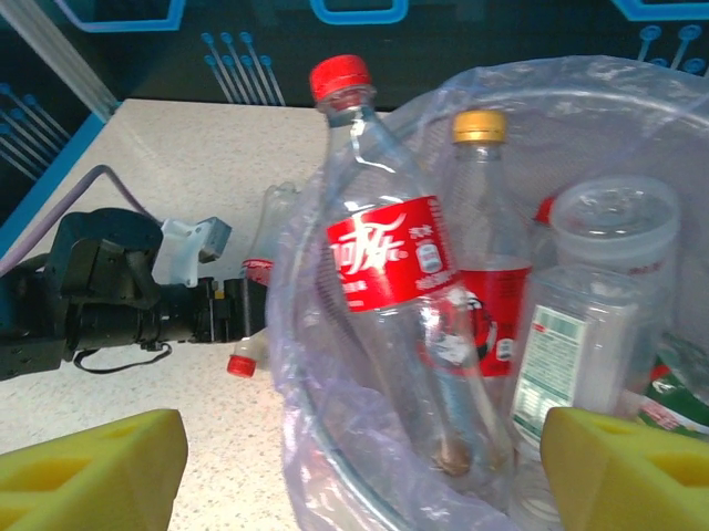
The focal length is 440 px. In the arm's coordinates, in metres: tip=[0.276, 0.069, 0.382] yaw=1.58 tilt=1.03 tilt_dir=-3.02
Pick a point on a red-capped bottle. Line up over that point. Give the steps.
Red-capped bottle: pixel (402, 292)
Going straight down, the gripper lands at: (410, 481)
Offset right in the image ≈ 0.003 m
Offset up in the image ≈ 0.081 m
Image right, in the arm's axes = (cos(yaw), sin(yaw)) = (cos(1.58), sin(1.58)) = (-0.009, 1.000)
Image up, in the arm's axes = (-sin(yaw), cos(yaw)) = (-1.000, -0.009)
Move = offset right × image right + offset up × image up = 0.003 × (-0.009, 1.000) + 0.081 × (-1.000, -0.009) = (-0.081, 0.002) m
Goal = tip + move = (0.276, 0.069) + (-0.081, 0.002) = (0.195, 0.071) m
Distance to move = √((-0.081)² + 0.002²) = 0.081 m
Already lined up (within 0.02 m)? 0.081 ≥ 0.02, so no
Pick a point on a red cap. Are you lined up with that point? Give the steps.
Red cap: pixel (338, 72)
Going straight down, the gripper lands at: (410, 481)
Offset right in the image ≈ -0.016 m
Offset up in the image ≈ 0.181 m
Image right, in the arm's axes = (cos(yaw), sin(yaw)) = (cos(1.58), sin(1.58)) = (-0.009, 1.000)
Image up, in the arm's axes = (-sin(yaw), cos(yaw)) = (-1.000, -0.009)
Move = offset right × image right + offset up × image up = -0.016 × (-0.009, 1.000) + 0.181 × (-1.000, -0.009) = (-0.181, -0.018) m
Goal = tip + move = (0.276, 0.069) + (-0.181, -0.018) = (0.095, 0.051) m
Distance to move = √((-0.181)² + (-0.018)²) = 0.182 m
Lined up (within 0.02 m)? 0.182 ≥ 0.02, so no
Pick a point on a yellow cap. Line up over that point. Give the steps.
Yellow cap: pixel (473, 126)
Going straight down, the gripper lands at: (410, 481)
Offset right in the image ≈ 0.052 m
Offset up in the image ≈ 0.186 m
Image right, in the arm's axes = (cos(yaw), sin(yaw)) = (cos(1.58), sin(1.58)) = (-0.009, 1.000)
Image up, in the arm's axes = (-sin(yaw), cos(yaw)) = (-1.000, -0.009)
Move = offset right × image right + offset up × image up = 0.052 × (-0.009, 1.000) + 0.186 × (-1.000, -0.009) = (-0.186, 0.050) m
Goal = tip + move = (0.276, 0.069) + (-0.186, 0.050) = (0.090, 0.119) m
Distance to move = √((-0.186)² + 0.050²) = 0.193 m
Already lined up (within 0.02 m)? 0.193 ≥ 0.02, so no
